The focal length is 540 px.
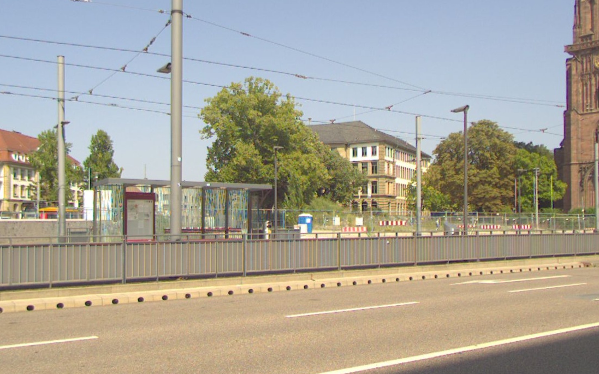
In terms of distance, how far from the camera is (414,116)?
32.0 meters

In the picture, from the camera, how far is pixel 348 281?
43.1 ft

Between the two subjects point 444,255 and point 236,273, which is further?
point 444,255

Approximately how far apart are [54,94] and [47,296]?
12747 mm

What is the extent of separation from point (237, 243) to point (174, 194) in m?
1.86

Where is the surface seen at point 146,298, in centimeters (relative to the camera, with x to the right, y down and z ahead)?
(-289, 201, 981)

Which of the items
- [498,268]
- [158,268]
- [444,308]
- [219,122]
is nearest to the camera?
[444,308]

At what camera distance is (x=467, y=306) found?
29.5 ft

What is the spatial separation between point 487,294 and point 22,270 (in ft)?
28.9

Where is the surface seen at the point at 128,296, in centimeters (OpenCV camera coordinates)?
(-324, 199, 983)

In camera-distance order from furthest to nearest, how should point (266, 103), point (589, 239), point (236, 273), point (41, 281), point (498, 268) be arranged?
point (266, 103), point (589, 239), point (498, 268), point (236, 273), point (41, 281)

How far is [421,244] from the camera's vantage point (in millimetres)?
16024

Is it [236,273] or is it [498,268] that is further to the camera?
[498,268]

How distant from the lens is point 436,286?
11934 millimetres

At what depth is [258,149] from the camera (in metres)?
76.3

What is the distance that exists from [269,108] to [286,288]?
228 feet

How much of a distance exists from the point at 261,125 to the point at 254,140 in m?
3.17

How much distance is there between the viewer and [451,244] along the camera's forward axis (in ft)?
55.1

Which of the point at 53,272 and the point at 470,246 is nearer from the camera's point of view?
the point at 53,272

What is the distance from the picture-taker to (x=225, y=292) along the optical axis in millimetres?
10798

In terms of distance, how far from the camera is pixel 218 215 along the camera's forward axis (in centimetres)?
2410

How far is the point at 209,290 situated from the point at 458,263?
28.5 feet

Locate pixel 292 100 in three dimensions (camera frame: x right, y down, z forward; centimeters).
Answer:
(-117, -1175, 7716)
